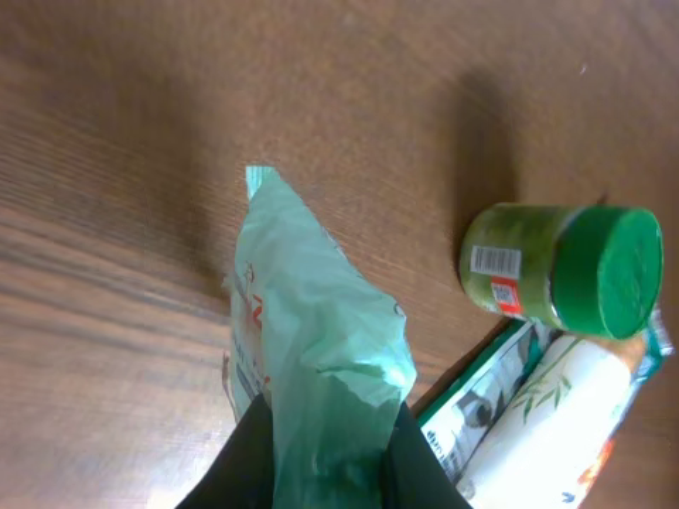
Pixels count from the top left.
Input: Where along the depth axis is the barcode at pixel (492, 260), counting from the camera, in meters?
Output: 0.250m.
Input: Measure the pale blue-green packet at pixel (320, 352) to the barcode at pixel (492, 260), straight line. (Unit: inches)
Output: 7.7in.
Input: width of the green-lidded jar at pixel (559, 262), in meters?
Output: 0.060m.
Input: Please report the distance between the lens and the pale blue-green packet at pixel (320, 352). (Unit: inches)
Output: 3.2in.
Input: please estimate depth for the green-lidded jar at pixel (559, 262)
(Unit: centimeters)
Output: 21.9cm.
